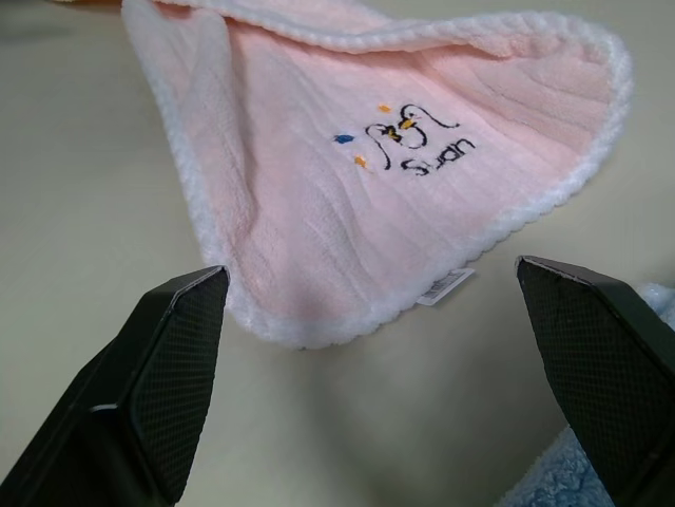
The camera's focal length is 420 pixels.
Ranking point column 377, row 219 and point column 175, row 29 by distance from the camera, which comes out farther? Point column 175, row 29
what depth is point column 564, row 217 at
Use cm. About 17.1 cm
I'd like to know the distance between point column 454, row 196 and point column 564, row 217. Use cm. About 4.5 cm
